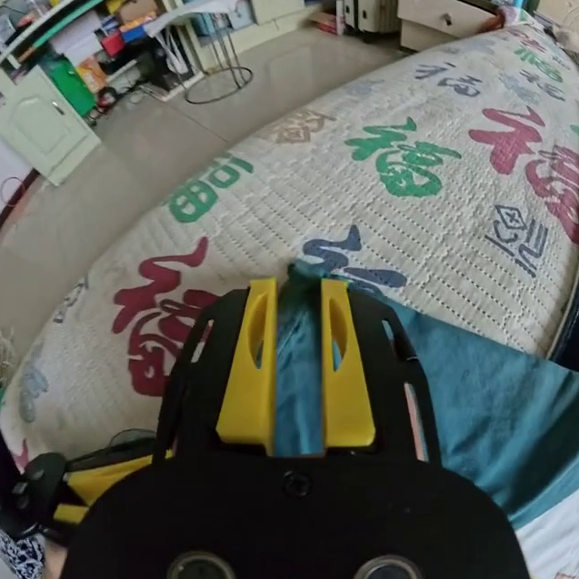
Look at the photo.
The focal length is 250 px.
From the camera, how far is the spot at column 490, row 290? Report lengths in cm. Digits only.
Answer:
17
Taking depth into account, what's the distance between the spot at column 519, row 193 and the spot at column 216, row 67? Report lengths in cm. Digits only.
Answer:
217
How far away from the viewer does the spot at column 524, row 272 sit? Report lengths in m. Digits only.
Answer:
0.16
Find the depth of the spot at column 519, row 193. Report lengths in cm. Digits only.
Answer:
19
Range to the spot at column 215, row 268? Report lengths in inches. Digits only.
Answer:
9
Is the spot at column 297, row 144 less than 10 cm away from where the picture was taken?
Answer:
no
